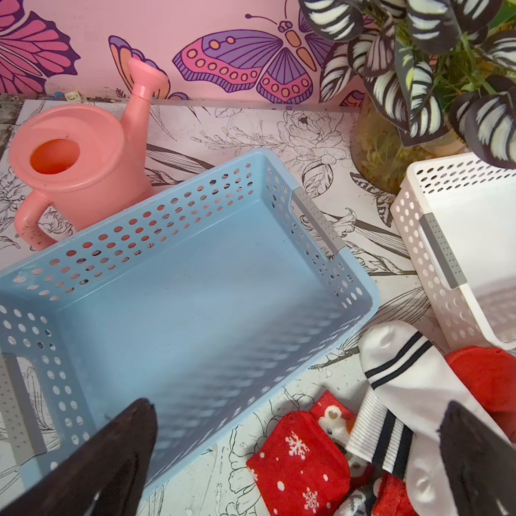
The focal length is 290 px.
Where does the pink watering can sit relative to the end effector, in its frame, along all three axes (metres)? Count right and up and forward as positive.
(-0.205, 0.043, 0.220)
quick check: the blue basket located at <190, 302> left or right of the tool tip
left
Checking: how far is the blue basket from my camera right now (metres)?
0.336
Relative to my fingertips, how far to the side is the grey strip located at <431, 231> (metres)? Positive means right.
0.144
How far does the camera sit from the grey strip located at <431, 231> (metres)?
0.313
